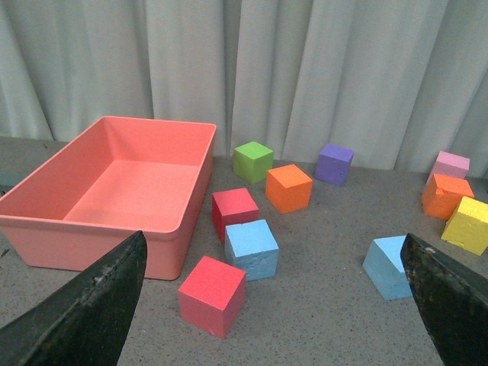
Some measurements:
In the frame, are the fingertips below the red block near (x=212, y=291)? no
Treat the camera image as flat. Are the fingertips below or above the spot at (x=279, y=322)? above
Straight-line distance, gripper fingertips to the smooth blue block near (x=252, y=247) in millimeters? 309
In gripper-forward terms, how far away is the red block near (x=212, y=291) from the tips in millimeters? 158
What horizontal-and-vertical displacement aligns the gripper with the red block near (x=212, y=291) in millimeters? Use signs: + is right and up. [-45, -205]
